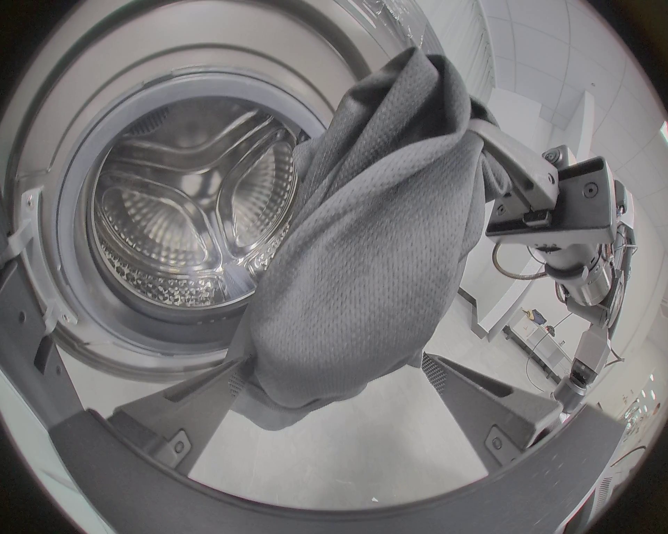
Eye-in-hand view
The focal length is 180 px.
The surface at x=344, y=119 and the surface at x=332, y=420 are 66.2 centimeters apart.
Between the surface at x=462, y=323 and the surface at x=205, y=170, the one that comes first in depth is the surface at x=205, y=170.
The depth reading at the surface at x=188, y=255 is 38.6 centimeters.
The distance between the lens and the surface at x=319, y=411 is 46.2 centimeters.
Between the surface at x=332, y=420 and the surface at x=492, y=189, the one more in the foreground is the surface at x=492, y=189.
